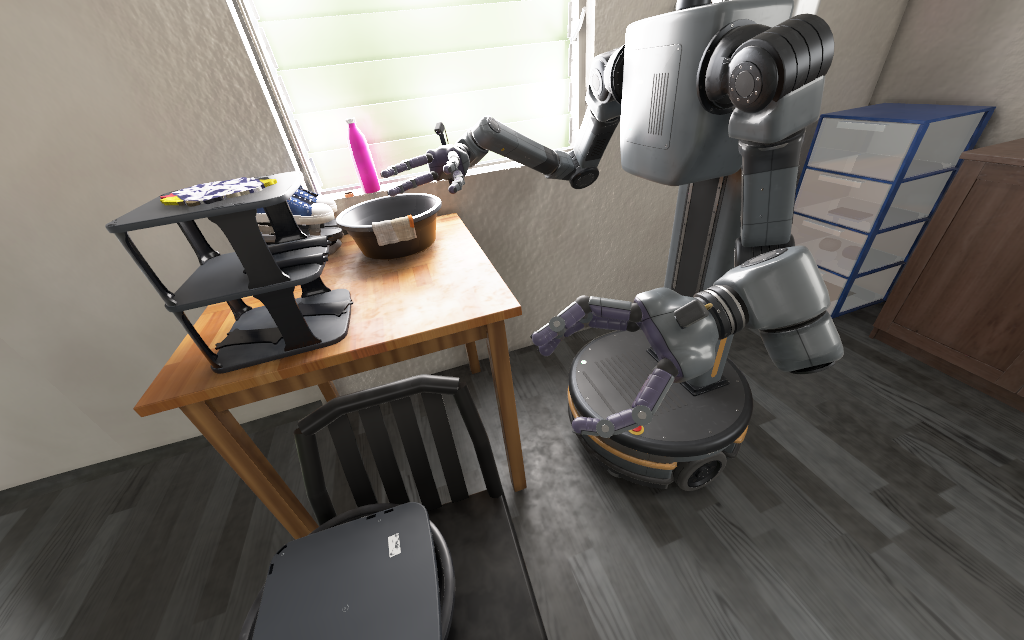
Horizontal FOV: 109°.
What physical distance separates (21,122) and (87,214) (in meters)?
0.242

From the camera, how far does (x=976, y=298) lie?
133.0 centimetres

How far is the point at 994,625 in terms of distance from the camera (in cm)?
86.4

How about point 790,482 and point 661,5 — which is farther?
point 661,5

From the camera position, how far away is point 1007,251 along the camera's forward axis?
4.043ft

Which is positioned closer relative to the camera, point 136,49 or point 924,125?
point 136,49

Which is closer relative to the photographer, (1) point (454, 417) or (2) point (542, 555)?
(2) point (542, 555)

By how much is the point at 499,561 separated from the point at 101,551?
1.481 m

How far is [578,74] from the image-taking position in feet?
4.511

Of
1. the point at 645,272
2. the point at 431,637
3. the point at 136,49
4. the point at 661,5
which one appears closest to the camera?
the point at 431,637

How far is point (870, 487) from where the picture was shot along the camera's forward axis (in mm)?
1150

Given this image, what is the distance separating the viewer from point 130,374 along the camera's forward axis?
135.9 centimetres

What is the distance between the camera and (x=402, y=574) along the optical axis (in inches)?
22.55

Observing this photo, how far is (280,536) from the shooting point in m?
1.208

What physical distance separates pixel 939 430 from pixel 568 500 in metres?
1.326

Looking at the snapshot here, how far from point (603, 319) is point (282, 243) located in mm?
776

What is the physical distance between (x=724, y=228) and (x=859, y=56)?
5.163ft

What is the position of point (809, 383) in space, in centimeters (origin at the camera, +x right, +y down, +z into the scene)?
(122.5, 26.1, 151.5)

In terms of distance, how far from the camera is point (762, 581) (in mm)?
978

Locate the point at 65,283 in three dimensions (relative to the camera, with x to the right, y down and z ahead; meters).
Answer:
(-1.407, -0.115, 1.159)

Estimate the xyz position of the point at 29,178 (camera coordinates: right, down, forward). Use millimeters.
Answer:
(-1330, -390, 1014)

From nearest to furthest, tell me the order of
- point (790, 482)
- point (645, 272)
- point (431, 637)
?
1. point (431, 637)
2. point (790, 482)
3. point (645, 272)

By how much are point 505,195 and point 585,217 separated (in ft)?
1.274
